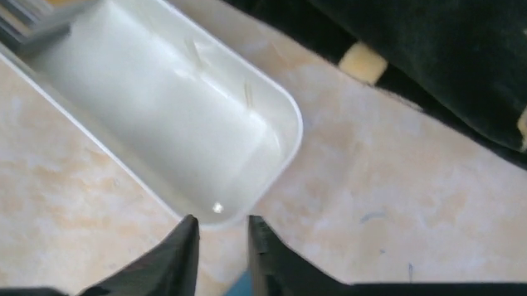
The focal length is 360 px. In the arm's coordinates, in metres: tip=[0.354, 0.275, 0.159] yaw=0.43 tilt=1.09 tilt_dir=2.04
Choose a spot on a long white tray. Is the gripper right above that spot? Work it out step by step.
Long white tray: at (183, 112)
Where the gripper would land: (240, 236)
Error right in the image ≈ -0.048 m
Error up in the image ≈ 0.104 m
Image right, in the arm's axes = (cos(yaw), sin(yaw)) = (cos(0.43), sin(0.43)) = (0.909, 0.417)
Image up, in the arm's axes = (-sin(yaw), cos(yaw)) = (-0.417, 0.909)
Move = error right × image right + error up × image up = -0.048 × (0.909, 0.417) + 0.104 × (-0.417, 0.909) = (-0.087, 0.075) m
Target = tip + move = (0.354, 0.275) + (-0.087, 0.075) = (0.267, 0.350) m
Distance to move = √((-0.087)² + 0.075²) = 0.115 m
Lined up (within 0.02 m)? 0.115 ≥ 0.02, so no
